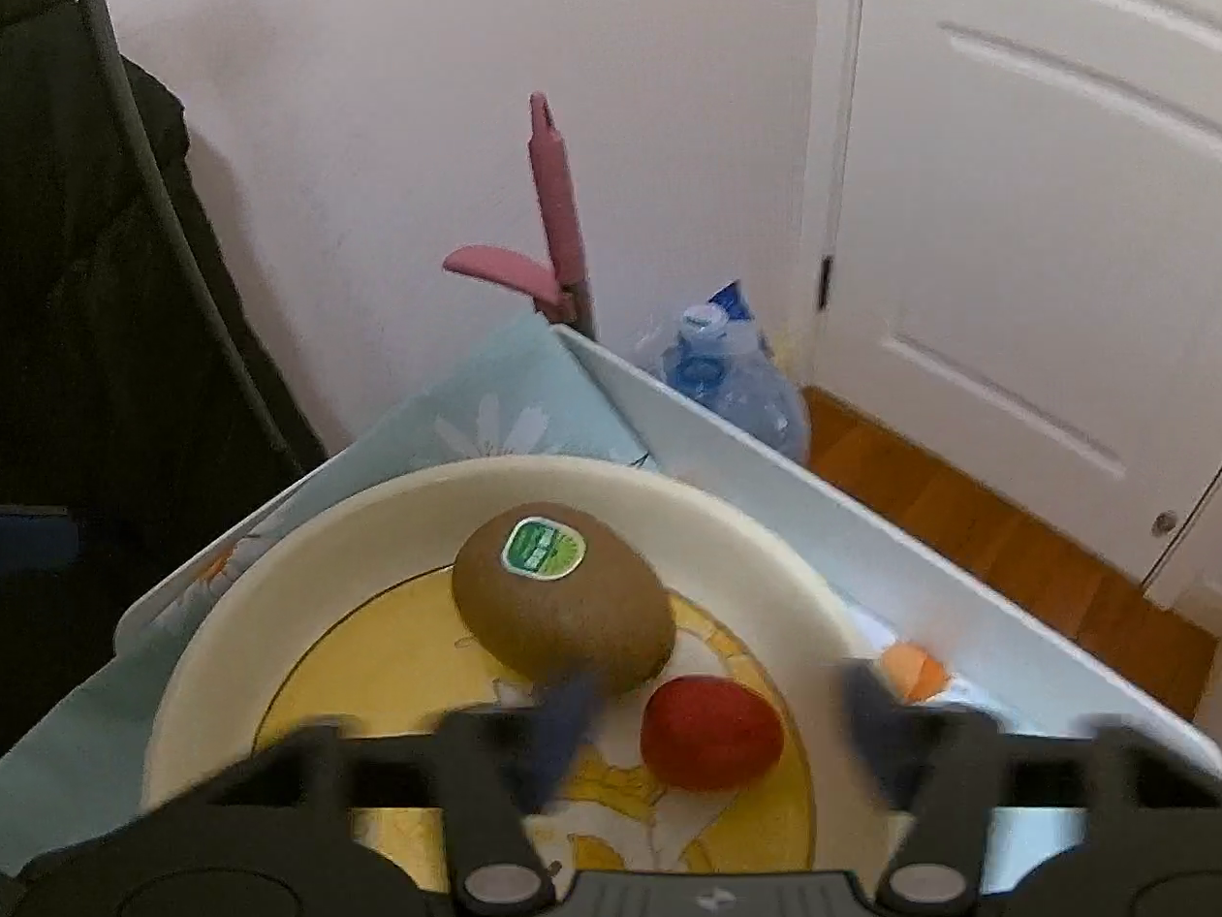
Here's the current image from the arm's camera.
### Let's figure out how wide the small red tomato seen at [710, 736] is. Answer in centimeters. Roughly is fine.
4 centimeters

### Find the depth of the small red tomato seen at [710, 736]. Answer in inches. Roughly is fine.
7 inches

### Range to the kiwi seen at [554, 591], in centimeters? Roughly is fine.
18 centimeters

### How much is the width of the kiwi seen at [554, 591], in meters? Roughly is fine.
0.06 meters

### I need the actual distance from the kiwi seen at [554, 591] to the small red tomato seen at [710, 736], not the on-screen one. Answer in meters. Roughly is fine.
0.05 meters

